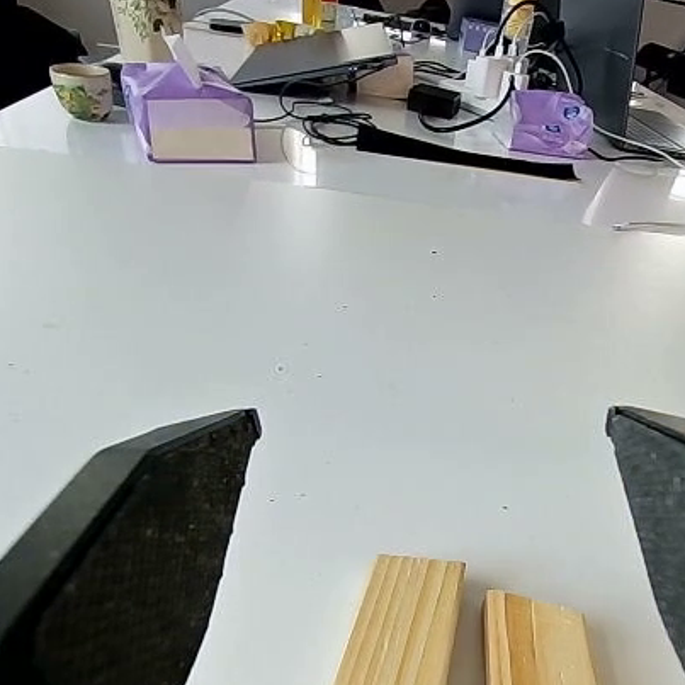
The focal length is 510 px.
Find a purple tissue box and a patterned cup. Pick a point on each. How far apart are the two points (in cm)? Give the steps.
Purple tissue box: at (186, 121), depth ≈ 47.1 cm
Patterned cup: at (84, 87), depth ≈ 50.8 cm
Difference across the image ≈ 12.9 cm
Depth difference = 50.8 − 47.1 = 3.7 cm
Total distance = √(difference across the image² + depth difference²) = √(12.9² + 3.7²) = 13.4 cm
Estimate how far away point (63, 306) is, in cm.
29.8
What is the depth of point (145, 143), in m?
0.482
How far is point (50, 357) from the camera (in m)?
0.264
